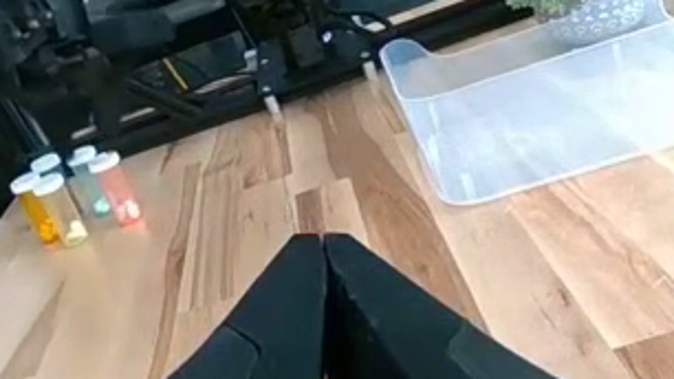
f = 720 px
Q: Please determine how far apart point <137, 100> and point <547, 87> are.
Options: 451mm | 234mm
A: 451mm
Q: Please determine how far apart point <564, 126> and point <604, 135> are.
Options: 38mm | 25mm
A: 25mm
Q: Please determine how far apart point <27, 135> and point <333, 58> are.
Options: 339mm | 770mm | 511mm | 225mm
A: 339mm
